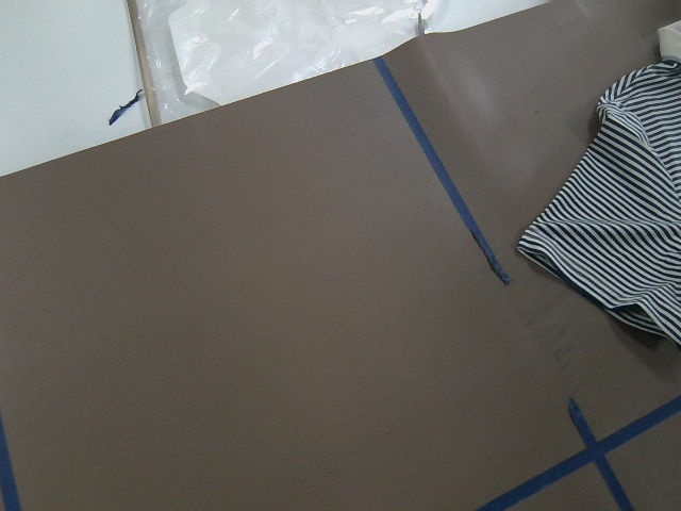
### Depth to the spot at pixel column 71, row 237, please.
approximately 40.9 centimetres

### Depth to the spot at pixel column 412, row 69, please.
approximately 49.1 centimetres

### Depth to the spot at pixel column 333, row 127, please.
approximately 46.3 centimetres

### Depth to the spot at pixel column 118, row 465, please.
approximately 35.6 centimetres

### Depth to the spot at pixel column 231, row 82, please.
approximately 58.2 centimetres

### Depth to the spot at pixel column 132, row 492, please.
approximately 35.1 centimetres

